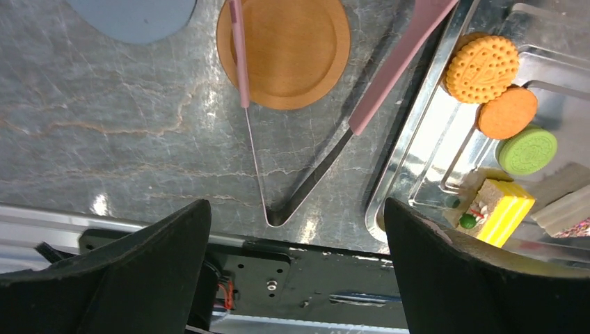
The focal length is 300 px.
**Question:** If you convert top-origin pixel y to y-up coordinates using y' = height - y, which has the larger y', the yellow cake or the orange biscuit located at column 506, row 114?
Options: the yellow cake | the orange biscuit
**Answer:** the orange biscuit

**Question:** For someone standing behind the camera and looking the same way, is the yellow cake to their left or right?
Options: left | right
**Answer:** right

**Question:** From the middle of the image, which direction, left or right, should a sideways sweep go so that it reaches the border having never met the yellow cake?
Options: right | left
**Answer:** left

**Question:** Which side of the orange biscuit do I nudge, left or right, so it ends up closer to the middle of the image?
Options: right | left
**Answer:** right

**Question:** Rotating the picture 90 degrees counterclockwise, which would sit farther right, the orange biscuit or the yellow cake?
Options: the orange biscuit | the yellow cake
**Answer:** the yellow cake

